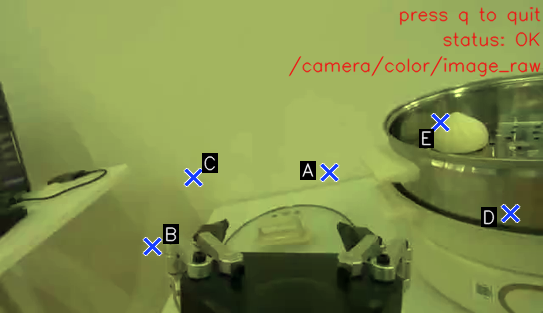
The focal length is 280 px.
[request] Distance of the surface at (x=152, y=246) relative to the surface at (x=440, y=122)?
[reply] 884 millimeters.
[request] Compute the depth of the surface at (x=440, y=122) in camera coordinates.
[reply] 430 millimeters.
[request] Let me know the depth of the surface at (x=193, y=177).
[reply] 793 millimeters.
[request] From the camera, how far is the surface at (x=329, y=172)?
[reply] 729 millimeters.
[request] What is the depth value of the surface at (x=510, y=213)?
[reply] 249 millimeters.
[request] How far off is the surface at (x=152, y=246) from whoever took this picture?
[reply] 917 millimeters.
